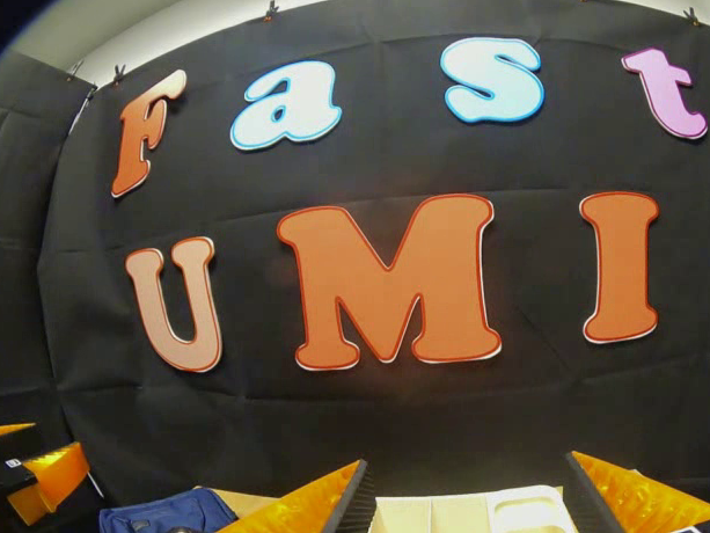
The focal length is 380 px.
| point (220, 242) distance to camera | 0.821 metres. |
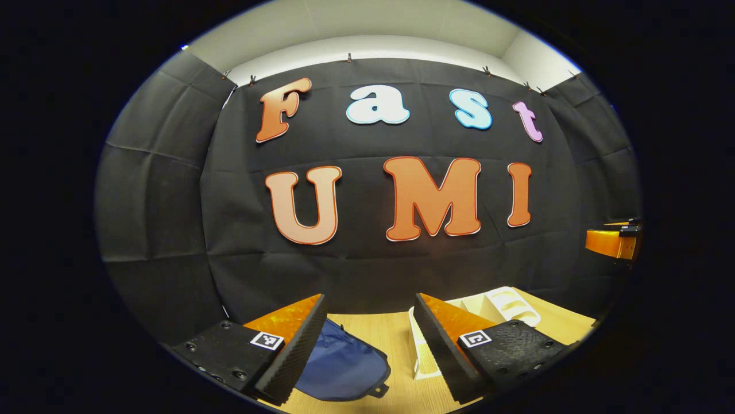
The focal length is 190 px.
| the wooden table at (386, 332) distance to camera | 0.610 metres. |
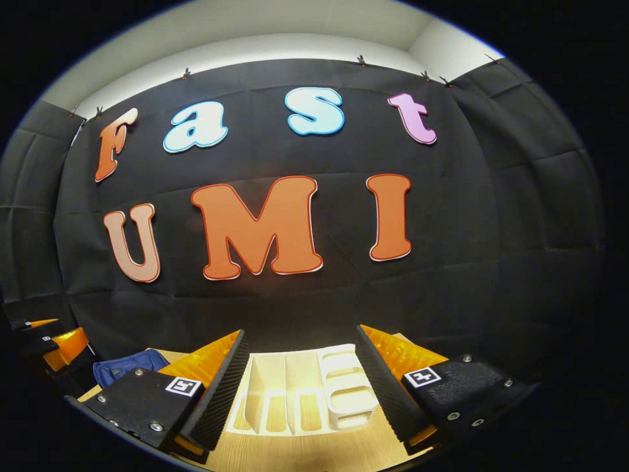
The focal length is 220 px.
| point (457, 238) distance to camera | 0.771 metres. |
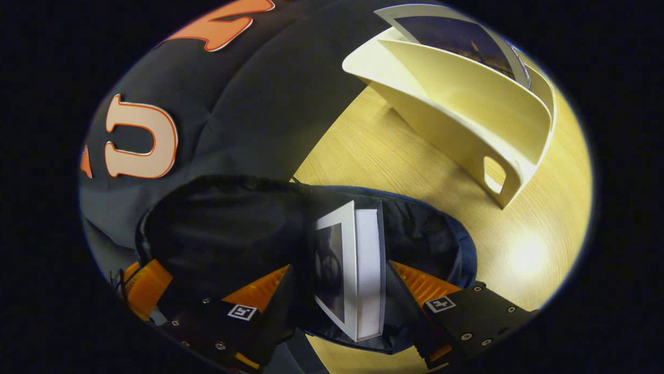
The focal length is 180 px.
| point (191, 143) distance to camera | 0.291 metres. |
